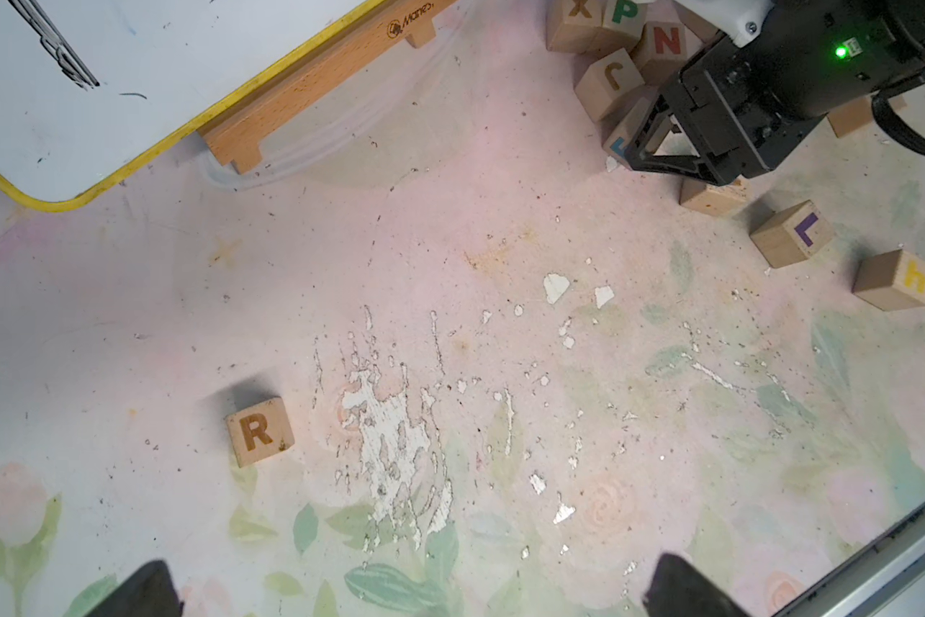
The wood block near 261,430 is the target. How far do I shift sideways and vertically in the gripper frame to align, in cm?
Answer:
Left 8.8 centimeters, down 11.1 centimeters.
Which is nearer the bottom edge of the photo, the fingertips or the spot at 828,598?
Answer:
The spot at 828,598.
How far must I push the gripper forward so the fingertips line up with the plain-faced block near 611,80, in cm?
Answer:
30.0 centimeters.
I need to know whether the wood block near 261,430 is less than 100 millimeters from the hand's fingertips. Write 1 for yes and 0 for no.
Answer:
0
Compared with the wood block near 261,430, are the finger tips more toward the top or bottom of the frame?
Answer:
Bottom.
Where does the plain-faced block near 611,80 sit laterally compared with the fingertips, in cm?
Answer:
Right 14.0 centimeters.
